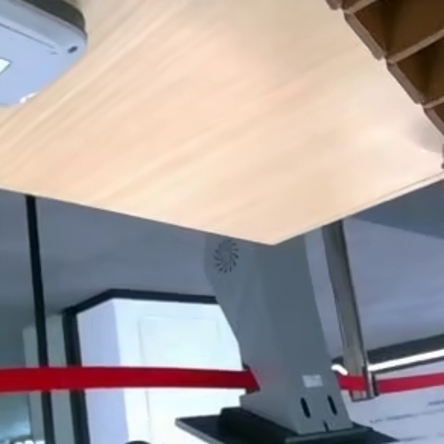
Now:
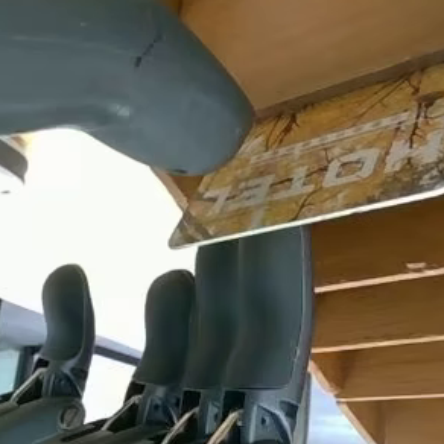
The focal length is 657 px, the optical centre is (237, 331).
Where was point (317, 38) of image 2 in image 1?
out of view
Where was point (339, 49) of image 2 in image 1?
out of view
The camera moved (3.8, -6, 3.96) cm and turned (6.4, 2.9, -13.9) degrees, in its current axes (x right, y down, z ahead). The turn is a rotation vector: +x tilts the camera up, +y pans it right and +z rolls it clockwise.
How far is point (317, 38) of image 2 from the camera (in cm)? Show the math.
In image 1: out of view, so can't triangulate
Depth ≈ 12.6 cm
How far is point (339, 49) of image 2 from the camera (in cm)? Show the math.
In image 1: out of view, so can't triangulate
Depth ≈ 12.2 cm
